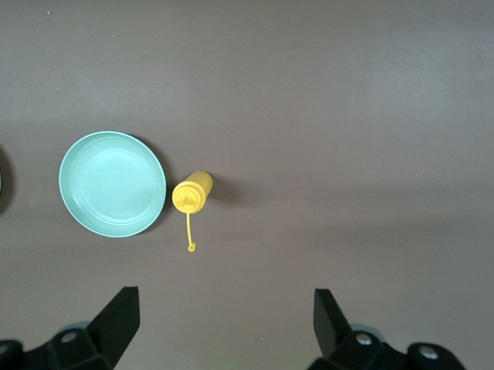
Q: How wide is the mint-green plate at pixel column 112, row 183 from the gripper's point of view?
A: Looks like 0.197m.
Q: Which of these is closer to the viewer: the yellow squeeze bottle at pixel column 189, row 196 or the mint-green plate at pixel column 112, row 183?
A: The yellow squeeze bottle is in front.
